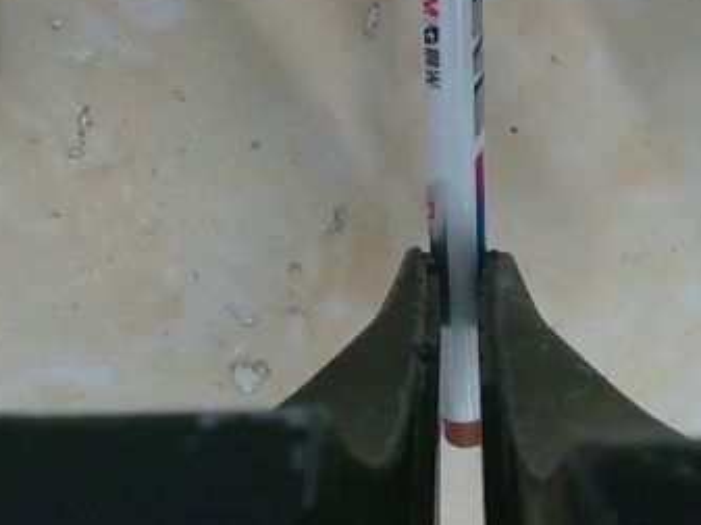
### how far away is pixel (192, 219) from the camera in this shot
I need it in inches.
Pixel (192, 219) is at a depth of 6.9 inches.

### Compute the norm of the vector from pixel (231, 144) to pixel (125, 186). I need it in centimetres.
In the real scene, pixel (231, 144) and pixel (125, 186) are separated by 2.4 centimetres, point to point.

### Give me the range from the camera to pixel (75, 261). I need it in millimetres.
Pixel (75, 261) has a depth from the camera of 181 millimetres.

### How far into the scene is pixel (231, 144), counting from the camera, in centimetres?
Seen from the camera, pixel (231, 144) lies at a depth of 16.8 centimetres.

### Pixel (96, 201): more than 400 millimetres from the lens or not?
Nope.

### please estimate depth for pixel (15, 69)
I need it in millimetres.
In this image, the depth of pixel (15, 69) is roughly 163 millimetres.

